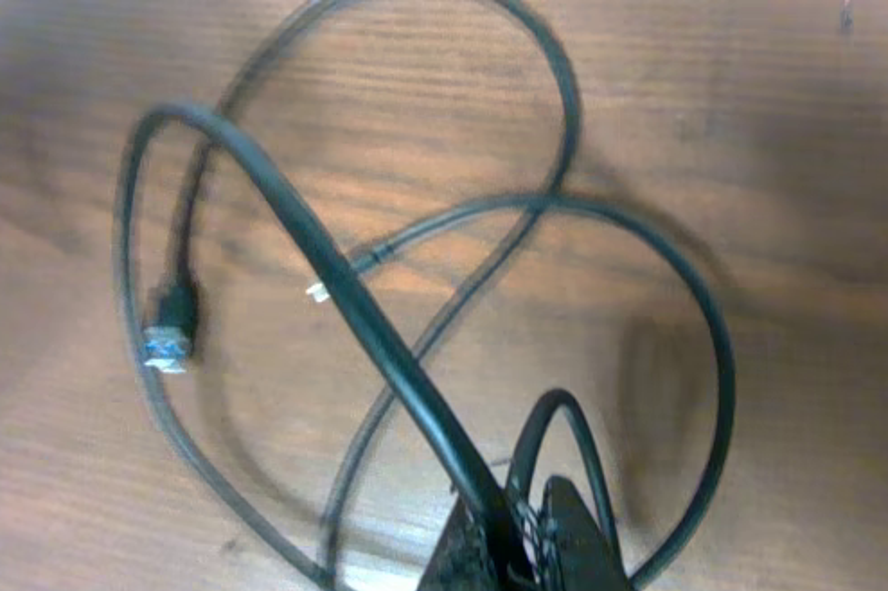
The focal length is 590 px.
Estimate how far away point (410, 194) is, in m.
0.222
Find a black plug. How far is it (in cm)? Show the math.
Location: (171, 331)
Endpoints: (163, 370), (181, 275)
Apparent span = √((181 - 163)² + (370 - 275)²) = 97 px
True span ≈ 3.8 cm
Distance from the camera = focal length · true span / apparent span = 590 · 3.8 / 97 = 23.1 cm
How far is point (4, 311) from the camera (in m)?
0.240
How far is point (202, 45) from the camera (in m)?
0.256
